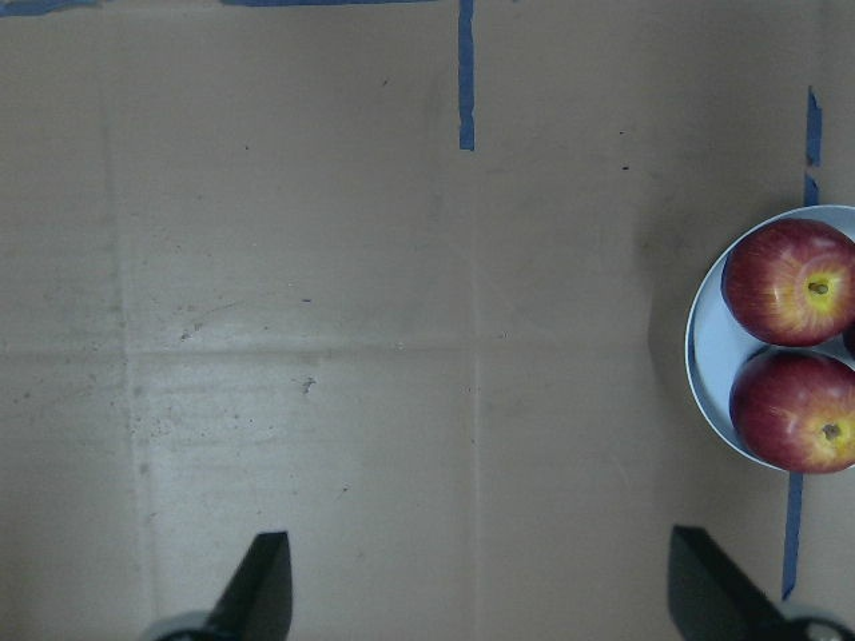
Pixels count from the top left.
If the camera panned left, would the plate at (719, 346)'s distance from the centre of the view grow? -> Yes.
Counting pixel columns from the left edge, does the plate at (719, 346) come after the middle column? -> Yes.
Hit the apple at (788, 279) sideways toward the farthest side edge of the frame. Which way is that, left or right? -> Left.
